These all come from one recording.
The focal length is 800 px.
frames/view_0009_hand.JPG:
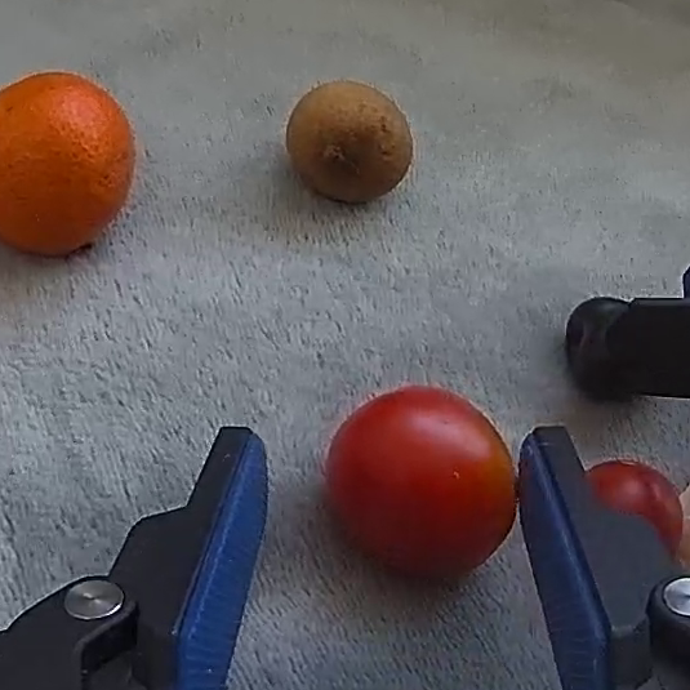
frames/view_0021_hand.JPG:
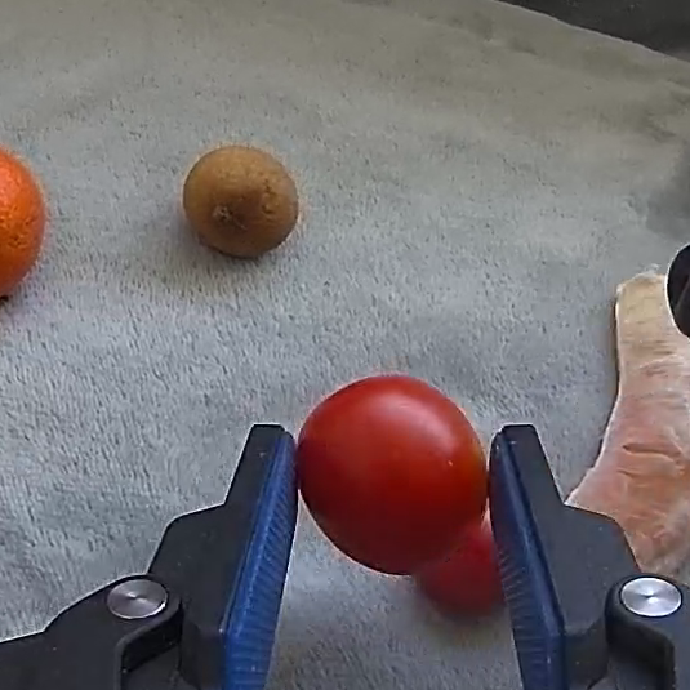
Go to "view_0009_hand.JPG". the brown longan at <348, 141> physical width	0.029 m.
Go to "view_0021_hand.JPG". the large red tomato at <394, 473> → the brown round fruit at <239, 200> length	0.092 m.
